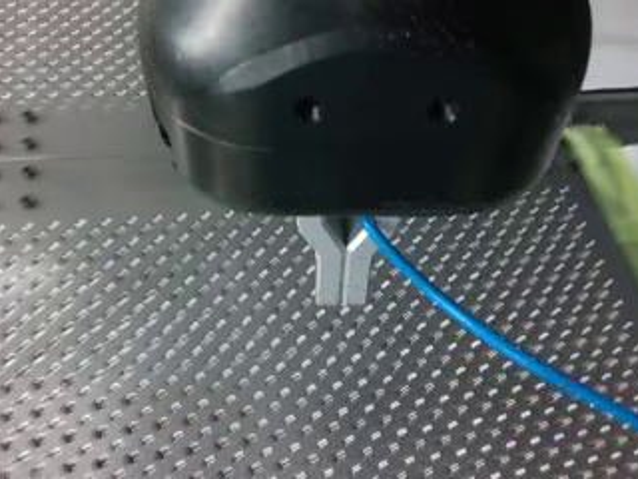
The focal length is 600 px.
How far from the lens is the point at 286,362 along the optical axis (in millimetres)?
454

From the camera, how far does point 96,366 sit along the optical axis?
0.429 metres

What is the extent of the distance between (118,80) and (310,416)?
0.356 metres

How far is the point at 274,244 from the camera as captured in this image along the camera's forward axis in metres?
0.505

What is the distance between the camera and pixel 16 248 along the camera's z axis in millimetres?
465

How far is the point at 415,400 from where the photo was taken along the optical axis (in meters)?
0.457

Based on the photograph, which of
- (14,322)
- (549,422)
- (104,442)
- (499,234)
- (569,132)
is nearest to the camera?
(104,442)

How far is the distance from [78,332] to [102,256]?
0.213 ft

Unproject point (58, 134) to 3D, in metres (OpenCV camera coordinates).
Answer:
(-0.227, -0.091, 0.526)

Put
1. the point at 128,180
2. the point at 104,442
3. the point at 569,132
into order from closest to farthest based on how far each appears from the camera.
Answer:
1. the point at 104,442
2. the point at 128,180
3. the point at 569,132

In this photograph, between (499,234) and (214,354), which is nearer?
(214,354)

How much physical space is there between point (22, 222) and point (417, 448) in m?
0.351

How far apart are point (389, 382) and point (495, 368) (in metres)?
0.088

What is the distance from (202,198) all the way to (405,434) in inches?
9.93

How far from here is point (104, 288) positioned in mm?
461

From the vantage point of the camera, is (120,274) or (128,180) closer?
(120,274)

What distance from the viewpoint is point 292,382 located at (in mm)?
447

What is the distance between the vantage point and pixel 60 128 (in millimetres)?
530

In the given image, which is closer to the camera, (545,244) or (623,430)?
(623,430)

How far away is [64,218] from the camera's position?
48.5 cm

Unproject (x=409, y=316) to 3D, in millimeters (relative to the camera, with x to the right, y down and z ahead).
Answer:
(74, 62, 493)

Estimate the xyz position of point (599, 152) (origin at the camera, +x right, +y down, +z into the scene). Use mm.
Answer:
(277, -86, 615)

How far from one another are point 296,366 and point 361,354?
0.053 meters
